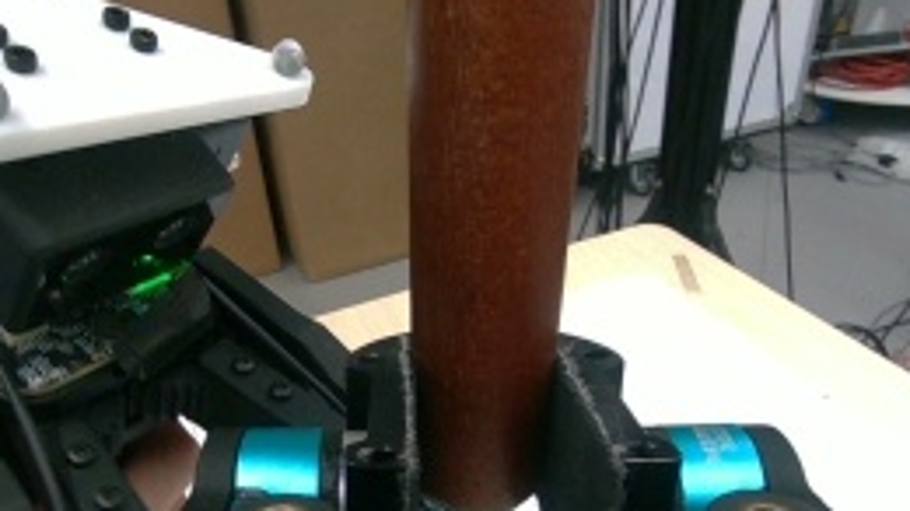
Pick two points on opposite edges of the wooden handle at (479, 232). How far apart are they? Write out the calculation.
Real size ≈ 1.6 cm
Opposite edges: (414, 232), (565, 232)
Apparent size = 565 − 414 = 151 px
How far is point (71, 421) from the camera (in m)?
0.143
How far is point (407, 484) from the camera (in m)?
0.073
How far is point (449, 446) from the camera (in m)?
0.092
